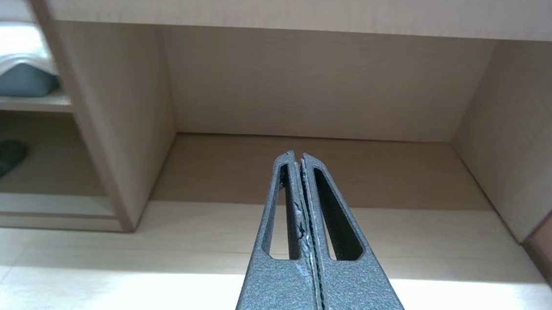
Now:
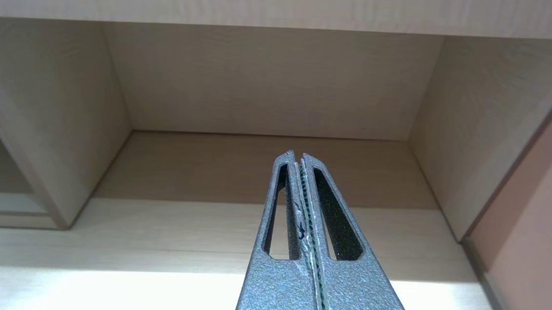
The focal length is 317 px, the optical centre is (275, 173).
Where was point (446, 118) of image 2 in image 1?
[501, 121]
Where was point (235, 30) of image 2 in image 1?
[292, 33]
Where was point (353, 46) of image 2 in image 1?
[407, 50]
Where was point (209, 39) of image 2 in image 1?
[265, 42]
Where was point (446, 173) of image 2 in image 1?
[501, 175]
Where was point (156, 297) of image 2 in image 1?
[231, 299]
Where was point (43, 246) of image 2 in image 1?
[110, 248]
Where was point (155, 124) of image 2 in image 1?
[201, 126]
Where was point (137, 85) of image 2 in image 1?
[187, 88]
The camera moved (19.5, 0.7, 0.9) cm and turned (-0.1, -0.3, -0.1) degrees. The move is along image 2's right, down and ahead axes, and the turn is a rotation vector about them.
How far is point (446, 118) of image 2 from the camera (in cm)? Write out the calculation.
In image 1: (501, 121)
Lens distortion: small
Without the rotation = (501, 121) rotated by (0.1, 0.3, 0.1) degrees = (504, 121)
Disparity in x = 504 - 446 = 58 px
Pixels from centre = 504 - 275 = 229 px
Depth = (focal length * move right - pixels from centre * move ahead) / disparity = (317 * 19.5 - 229 * 0.9) / 58 = (6181.5 - 206.1) / 58 = 5975.4 / 58 = 103.0 cm
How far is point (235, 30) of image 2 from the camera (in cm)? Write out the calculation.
In image 1: (292, 33)
Lens distortion: small
Without the rotation = (292, 33) rotated by (0.1, 0.3, 0.1) degrees = (294, 32)
Disparity in x = 294 - 235 = 59 px
Pixels from centre = 294 - 275 = 19 px
Depth = (focal length * move right - pixels from centre * move ahead) / disparity = (317 * 19.5 - 19 * 0.9) / 59 = (6181.5 - 17.1) / 59 = 6164.4 / 59 = 104.5 cm
